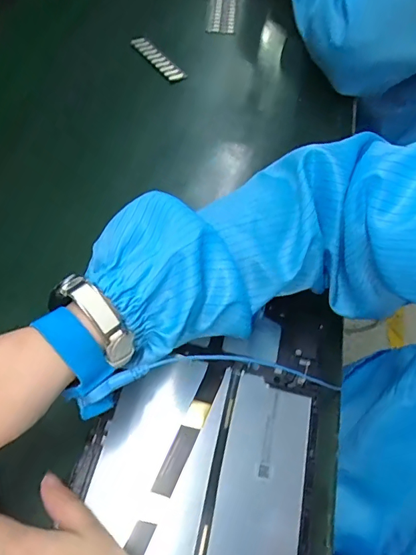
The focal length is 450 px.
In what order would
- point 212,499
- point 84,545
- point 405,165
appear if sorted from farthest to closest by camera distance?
point 212,499 > point 405,165 > point 84,545

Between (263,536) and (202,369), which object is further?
(202,369)

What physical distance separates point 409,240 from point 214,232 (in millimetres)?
110

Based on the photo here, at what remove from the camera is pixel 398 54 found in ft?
1.665

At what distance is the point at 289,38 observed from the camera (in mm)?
623

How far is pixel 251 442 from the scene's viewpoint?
0.304 meters

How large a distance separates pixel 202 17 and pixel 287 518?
633 mm

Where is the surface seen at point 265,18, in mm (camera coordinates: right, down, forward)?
(85, -385, 667)

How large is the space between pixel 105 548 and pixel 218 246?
0.173m

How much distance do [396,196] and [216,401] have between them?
0.586 feet

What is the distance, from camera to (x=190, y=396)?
319 mm

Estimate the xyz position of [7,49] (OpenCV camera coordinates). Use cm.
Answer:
(-31.8, -35.9, 70.4)

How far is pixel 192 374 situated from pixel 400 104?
496 mm

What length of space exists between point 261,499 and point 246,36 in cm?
57.9

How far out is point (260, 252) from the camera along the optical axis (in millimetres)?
280

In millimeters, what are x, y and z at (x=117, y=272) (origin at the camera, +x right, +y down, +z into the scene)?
(-54, -3, 268)

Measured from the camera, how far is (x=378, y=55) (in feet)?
1.666

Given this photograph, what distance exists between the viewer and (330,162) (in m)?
0.283

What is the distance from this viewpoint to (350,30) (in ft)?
1.641

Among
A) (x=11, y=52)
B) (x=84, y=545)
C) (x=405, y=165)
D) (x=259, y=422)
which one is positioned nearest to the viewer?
(x=84, y=545)

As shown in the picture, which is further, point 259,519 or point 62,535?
point 259,519

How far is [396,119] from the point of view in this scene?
0.649 meters
